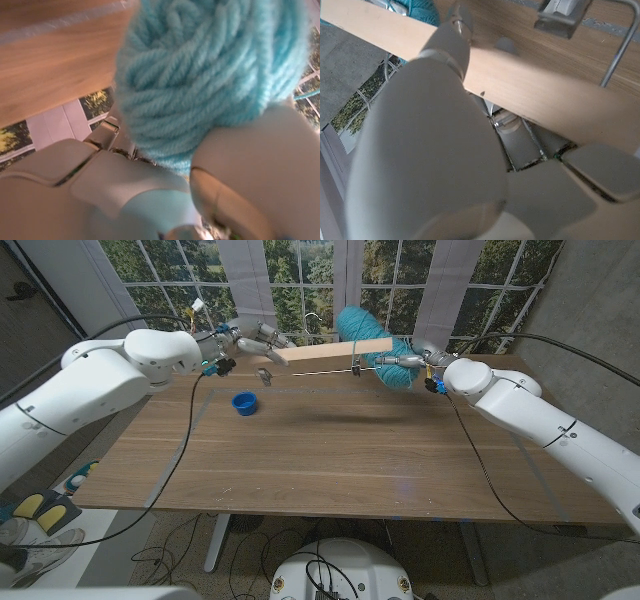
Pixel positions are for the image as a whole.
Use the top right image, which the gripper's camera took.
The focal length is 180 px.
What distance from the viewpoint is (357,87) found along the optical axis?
0.899m

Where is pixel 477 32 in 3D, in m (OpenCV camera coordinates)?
(-0.011, -0.296, 0.684)

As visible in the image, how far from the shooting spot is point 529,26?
0.486 meters

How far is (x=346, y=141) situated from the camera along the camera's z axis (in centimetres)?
78.6

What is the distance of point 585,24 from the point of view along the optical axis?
37.8 cm

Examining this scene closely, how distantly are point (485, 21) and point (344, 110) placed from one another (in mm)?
778

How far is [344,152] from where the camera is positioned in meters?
0.763

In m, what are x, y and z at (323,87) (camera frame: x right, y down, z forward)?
(-0.749, -0.142, 0.833)

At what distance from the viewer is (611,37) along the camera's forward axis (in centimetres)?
36.2

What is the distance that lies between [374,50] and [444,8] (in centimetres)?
46.4

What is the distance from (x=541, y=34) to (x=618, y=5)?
17.6 centimetres

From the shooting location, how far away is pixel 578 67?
1.556 feet

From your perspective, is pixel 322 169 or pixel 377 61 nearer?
pixel 322 169

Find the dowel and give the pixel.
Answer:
[531, 78]

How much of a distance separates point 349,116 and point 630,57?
102.7 cm

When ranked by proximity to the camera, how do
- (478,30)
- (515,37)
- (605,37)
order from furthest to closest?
1. (478,30)
2. (515,37)
3. (605,37)

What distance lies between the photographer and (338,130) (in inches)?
32.63

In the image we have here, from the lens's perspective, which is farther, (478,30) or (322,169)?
(322,169)
